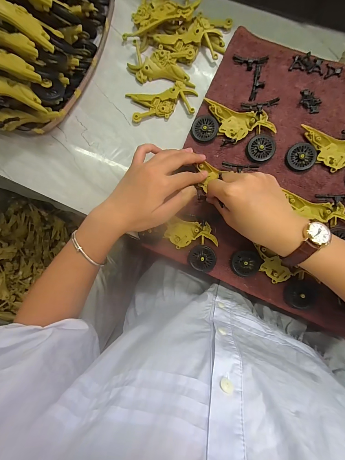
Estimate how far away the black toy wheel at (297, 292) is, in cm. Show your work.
Opposite edges: (283, 294), (316, 294)
Real span ~ 4.5 cm
Span in the image = 316 - 283 = 33 px
Focal length ~ 220 px
Depth = focal length * real span / span in the image = 220 * 4.5 / 33 = 30.0 cm
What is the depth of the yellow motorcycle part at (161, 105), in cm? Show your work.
Opposite edges: (134, 102), (195, 89)
Real span ~ 9.3 cm
Span in the image = sqrt((195 - 134)**2 + (102 - 89)**2) = 62 px
Depth = focal length * real span / span in the image = 220 * 9.3 / 62 = 33.0 cm
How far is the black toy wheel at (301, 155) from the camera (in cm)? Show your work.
Opposite edges: (285, 157), (316, 157)
Real span ~ 4.3 cm
Span in the image = 316 - 285 = 31 px
Depth = focal length * real span / span in the image = 220 * 4.3 / 31 = 30.5 cm
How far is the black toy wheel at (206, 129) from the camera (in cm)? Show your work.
Opposite edges: (190, 129), (218, 129)
Real span ~ 4.0 cm
Span in the image = 218 - 190 = 28 px
Depth = focal length * real span / span in the image = 220 * 4.0 / 28 = 31.4 cm
